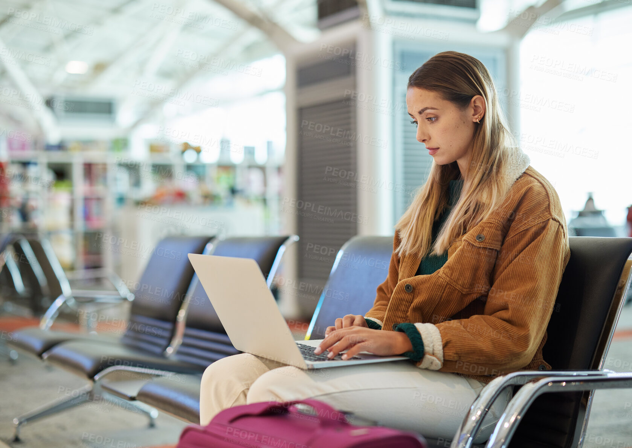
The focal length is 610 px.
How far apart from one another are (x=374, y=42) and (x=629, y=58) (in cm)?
361

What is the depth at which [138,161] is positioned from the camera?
842 cm

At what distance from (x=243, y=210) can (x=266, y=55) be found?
21.9ft

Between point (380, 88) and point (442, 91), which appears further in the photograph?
point (380, 88)

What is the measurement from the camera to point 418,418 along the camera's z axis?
44.6 inches

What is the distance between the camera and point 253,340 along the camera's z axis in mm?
1261

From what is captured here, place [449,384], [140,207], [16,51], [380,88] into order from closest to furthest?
[449,384], [380,88], [140,207], [16,51]

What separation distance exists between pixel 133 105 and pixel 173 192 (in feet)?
22.2

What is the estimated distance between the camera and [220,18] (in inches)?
439

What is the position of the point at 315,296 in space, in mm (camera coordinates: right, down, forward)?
(-1, 537, 4488)

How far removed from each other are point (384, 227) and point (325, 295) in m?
2.25

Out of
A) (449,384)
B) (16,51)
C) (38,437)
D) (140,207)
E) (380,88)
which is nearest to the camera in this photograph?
(449,384)

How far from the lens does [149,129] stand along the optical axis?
48.6 feet

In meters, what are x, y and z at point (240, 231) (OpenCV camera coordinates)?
(-0.85, 0.08, 6.84)

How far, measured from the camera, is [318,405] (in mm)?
926

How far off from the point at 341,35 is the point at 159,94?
10859 millimetres

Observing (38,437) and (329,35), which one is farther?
(329,35)

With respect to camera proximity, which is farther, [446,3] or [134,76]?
[134,76]

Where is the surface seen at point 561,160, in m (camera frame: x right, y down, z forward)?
(1.83, -0.47, 4.55)

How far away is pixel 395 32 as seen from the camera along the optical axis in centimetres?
412

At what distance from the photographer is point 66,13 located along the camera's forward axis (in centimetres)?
1136

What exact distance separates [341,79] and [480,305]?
3226mm

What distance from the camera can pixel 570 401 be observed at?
1221mm
